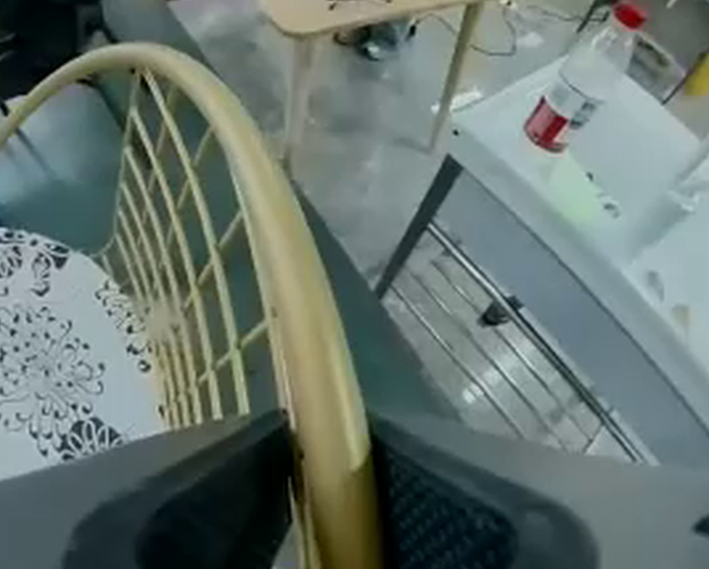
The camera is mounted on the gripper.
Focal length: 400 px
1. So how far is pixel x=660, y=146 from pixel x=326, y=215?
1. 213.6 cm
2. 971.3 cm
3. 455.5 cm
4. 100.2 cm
4
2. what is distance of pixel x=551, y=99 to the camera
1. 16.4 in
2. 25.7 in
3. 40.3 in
1
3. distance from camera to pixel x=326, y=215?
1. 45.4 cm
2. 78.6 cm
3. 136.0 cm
3
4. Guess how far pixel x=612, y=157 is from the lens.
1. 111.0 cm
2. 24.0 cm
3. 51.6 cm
3
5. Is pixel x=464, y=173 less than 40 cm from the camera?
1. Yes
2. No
2
